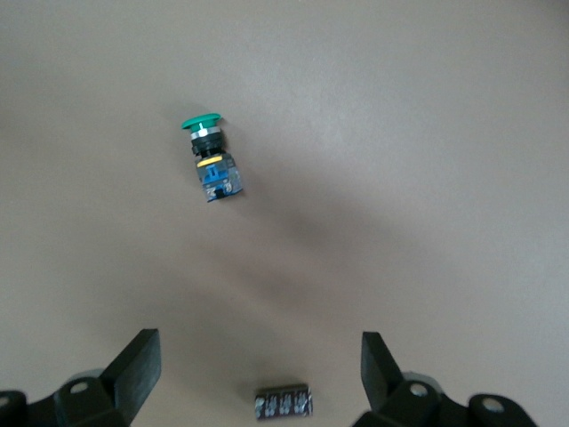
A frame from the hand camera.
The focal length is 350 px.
Given point [133, 136] and point [65, 391], return the one farther from the camera.
1) point [65, 391]
2) point [133, 136]
2) point [133, 136]
Between point [325, 286] and point [192, 160], what's the distance?
1) 2.4 centimetres
2) 19.1 centimetres
3) 4.7 centimetres
4) 9.5 centimetres
2) 19.1 centimetres
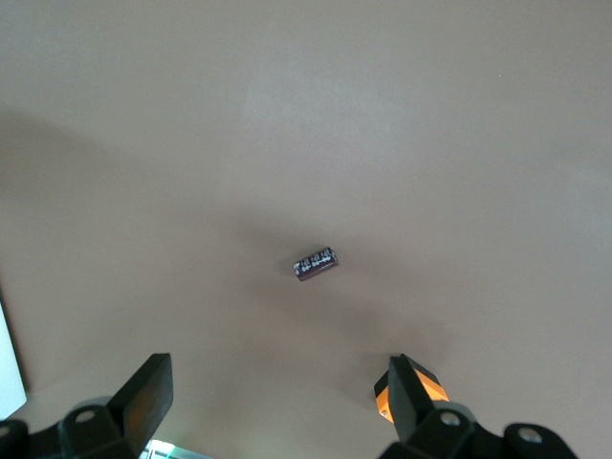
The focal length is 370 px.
Between point [529, 378] and point [549, 390], what's the distance?
1) 6.3 centimetres
2) 4.0 centimetres
3) 2.5 centimetres
2) 4.0 centimetres
